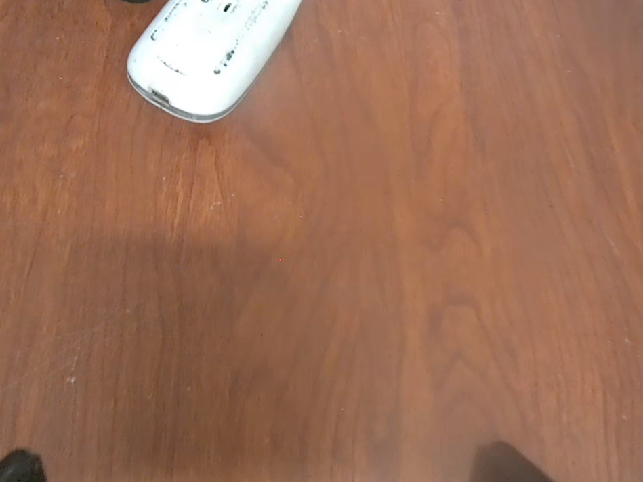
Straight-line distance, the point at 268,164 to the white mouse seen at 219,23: 6.7 centimetres.
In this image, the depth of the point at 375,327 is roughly 20.6 centimetres.
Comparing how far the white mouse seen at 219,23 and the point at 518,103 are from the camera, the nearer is the white mouse seen at 219,23.
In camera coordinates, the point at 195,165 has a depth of 21.4 centimetres.
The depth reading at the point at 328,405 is 19.5 centimetres.
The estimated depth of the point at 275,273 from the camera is 20.6 centimetres.
